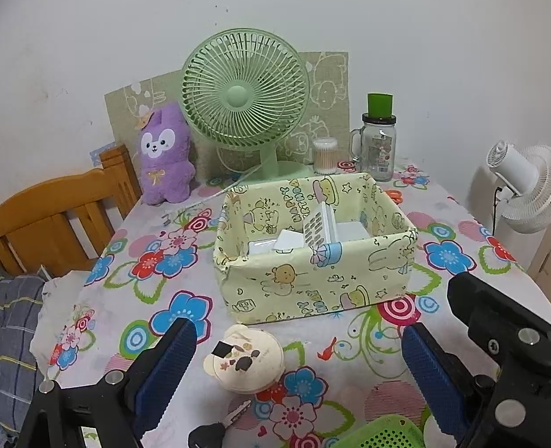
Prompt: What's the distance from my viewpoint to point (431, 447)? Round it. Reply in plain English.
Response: The camera is 5 in from point (431, 447).

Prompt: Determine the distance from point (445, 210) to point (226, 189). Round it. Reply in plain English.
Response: Around 17 in, point to point.

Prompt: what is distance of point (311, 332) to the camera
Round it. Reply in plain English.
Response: 11 in, roughly.

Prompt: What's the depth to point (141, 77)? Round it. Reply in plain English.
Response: Approximately 21 in.

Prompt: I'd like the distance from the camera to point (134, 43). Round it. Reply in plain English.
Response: It's roughly 19 in from the lens.

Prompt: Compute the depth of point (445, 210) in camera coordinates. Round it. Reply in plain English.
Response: It's 17 in away.

